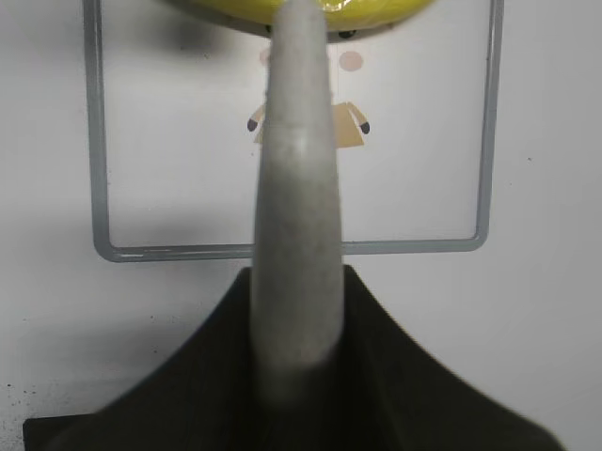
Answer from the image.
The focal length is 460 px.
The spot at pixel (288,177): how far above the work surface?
Its height is 17.3 centimeters.

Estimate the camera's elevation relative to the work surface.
It's 25.5 centimeters up.

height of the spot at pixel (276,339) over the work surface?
It's 17.6 centimeters up.

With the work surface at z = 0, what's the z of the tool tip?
I'd estimate 14.1 centimeters.

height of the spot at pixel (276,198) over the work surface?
Its height is 17.3 centimeters.

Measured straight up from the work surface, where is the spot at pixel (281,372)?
Its height is 17.7 centimeters.

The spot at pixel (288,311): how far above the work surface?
Its height is 17.6 centimeters.

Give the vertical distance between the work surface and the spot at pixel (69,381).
It's 0.0 centimeters up.

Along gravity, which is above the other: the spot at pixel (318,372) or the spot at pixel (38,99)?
It's the spot at pixel (318,372).

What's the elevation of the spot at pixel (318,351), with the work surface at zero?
It's 17.7 centimeters up.

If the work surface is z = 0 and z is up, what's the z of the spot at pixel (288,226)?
Its height is 17.4 centimeters.

